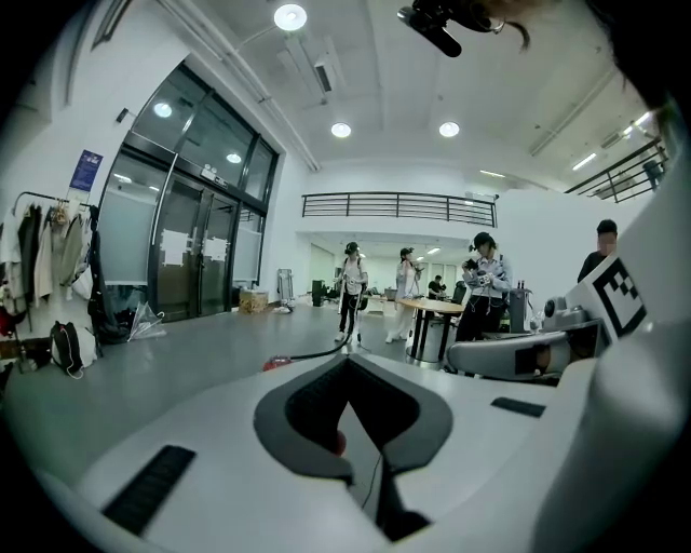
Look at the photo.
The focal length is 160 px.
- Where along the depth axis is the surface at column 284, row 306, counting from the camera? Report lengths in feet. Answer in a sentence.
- The surface at column 284, row 306 appears at a camera distance of 13.5 ft.
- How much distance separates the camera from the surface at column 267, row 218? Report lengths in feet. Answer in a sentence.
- The surface at column 267, row 218 has a depth from the camera of 13.1 ft.
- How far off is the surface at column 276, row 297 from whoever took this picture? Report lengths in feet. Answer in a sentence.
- Relative to the camera, the surface at column 276, row 297 sits at a depth of 14.2 ft.
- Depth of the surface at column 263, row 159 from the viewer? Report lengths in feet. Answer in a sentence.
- The camera is separated from the surface at column 263, row 159 by 12.1 ft.
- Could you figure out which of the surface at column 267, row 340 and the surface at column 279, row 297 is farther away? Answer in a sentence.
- Of the surface at column 267, row 340 and the surface at column 279, row 297, the one farther from the camera is the surface at column 279, row 297.
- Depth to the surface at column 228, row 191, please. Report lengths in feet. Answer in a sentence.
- The distance from the camera to the surface at column 228, row 191 comes out to 8.8 ft.
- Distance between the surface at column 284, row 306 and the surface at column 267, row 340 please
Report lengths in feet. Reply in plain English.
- Straight-line distance, the surface at column 284, row 306 to the surface at column 267, row 340: 6.8 ft.
